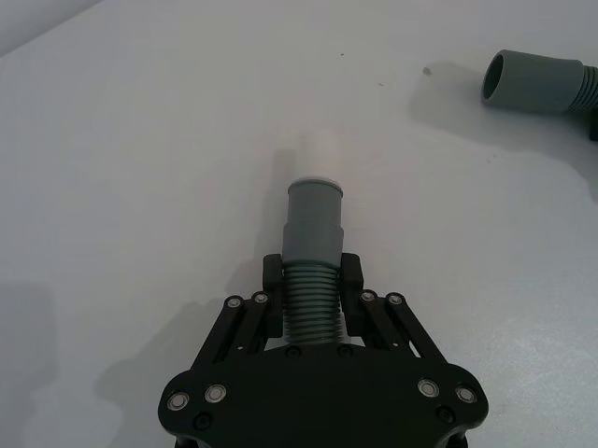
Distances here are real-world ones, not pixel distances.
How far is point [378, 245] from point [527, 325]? 7.7 cm.
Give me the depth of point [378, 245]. 18.0 cm.
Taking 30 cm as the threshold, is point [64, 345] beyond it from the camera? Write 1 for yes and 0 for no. 0
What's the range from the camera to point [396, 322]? 13.4 cm.
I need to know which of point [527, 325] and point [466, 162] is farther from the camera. Point [466, 162].
